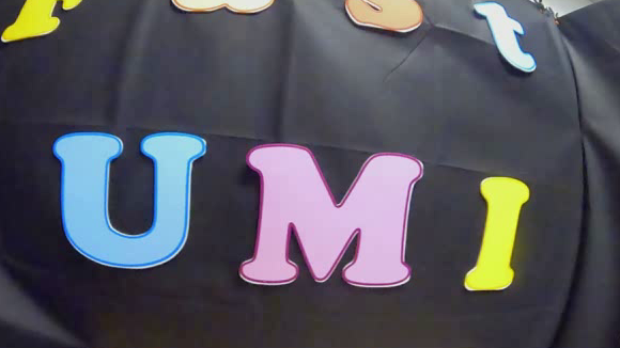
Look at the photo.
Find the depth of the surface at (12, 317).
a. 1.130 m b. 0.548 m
b
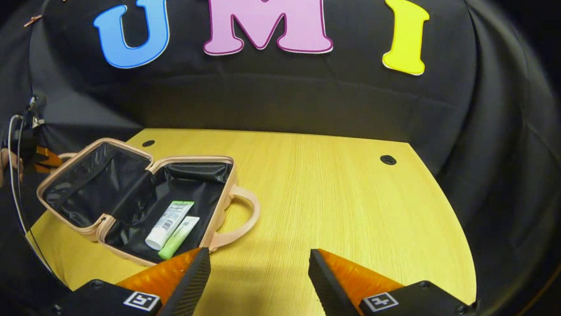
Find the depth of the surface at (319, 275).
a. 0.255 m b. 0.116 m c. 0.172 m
b
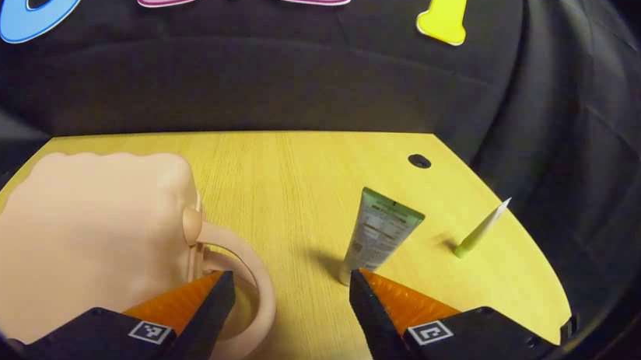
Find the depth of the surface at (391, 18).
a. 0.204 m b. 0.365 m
b
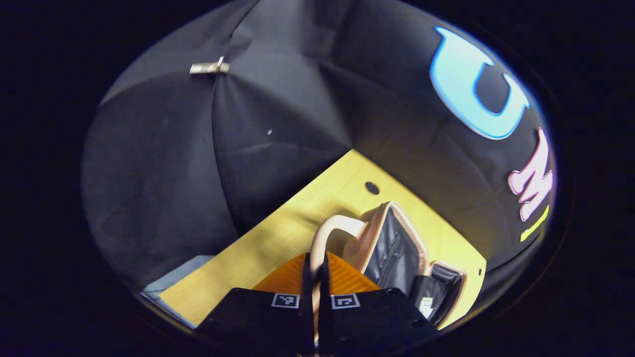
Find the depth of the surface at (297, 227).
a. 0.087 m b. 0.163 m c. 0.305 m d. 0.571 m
c
